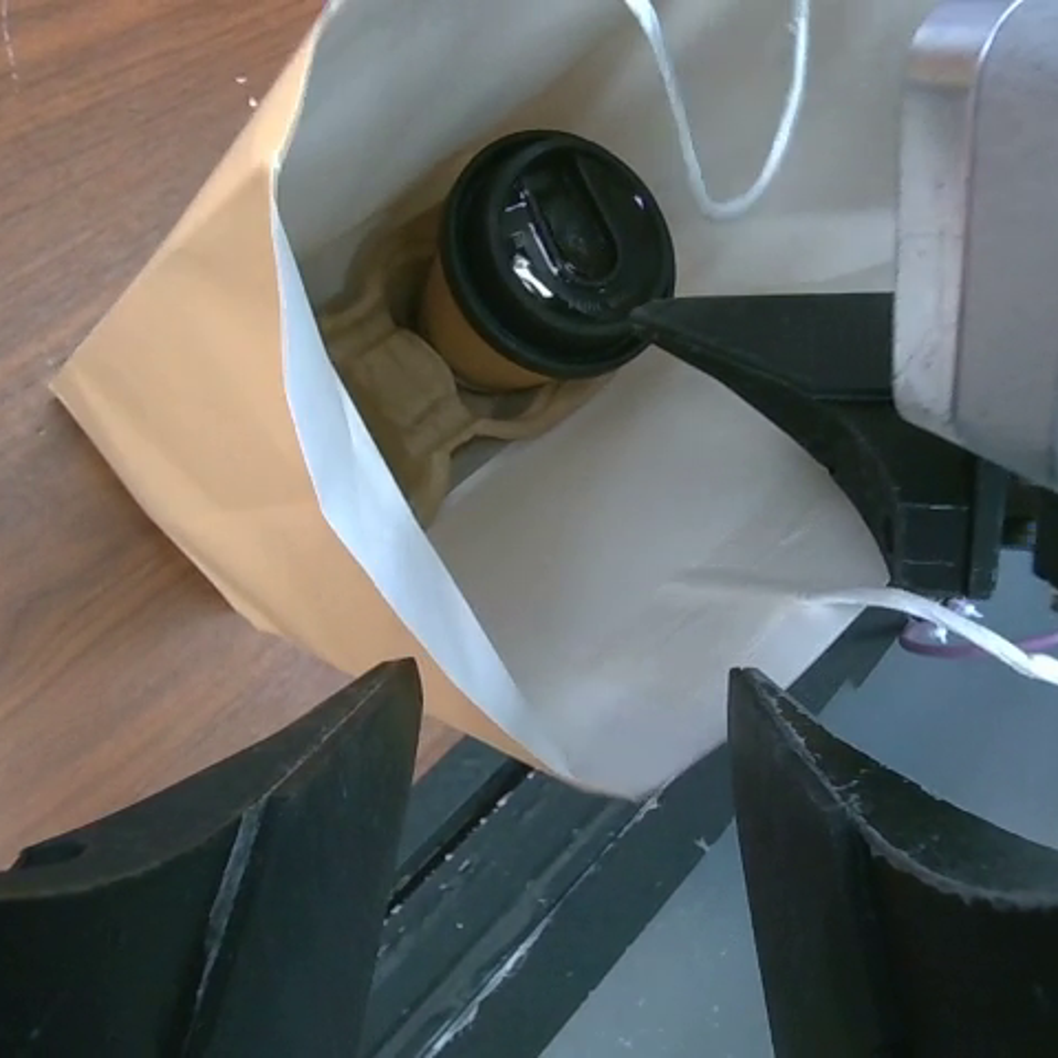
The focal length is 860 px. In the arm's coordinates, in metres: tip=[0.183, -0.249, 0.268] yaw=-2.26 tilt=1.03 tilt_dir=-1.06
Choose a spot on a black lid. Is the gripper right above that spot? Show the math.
Black lid: at (556, 243)
Going straight down, the gripper lands at: (282, 634)
Offset right in the image ≈ 0.066 m
Offset up in the image ≈ 0.143 m
Image right, in the arm's axes = (cos(yaw), sin(yaw)) = (cos(-2.26), sin(-2.26)) = (-0.636, -0.772)
Image up, in the arm's axes = (-sin(yaw), cos(yaw)) = (0.772, -0.636)
Move = offset right × image right + offset up × image up = 0.066 × (-0.636, -0.772) + 0.143 × (0.772, -0.636) = (0.068, -0.142) m
New position = tip + move = (0.183, -0.249) + (0.068, -0.142) = (0.251, -0.391) m
Distance to move = √(0.068² + (-0.142)²) = 0.157 m
Lined up (within 0.02 m)? 0.157 ≥ 0.02, so no
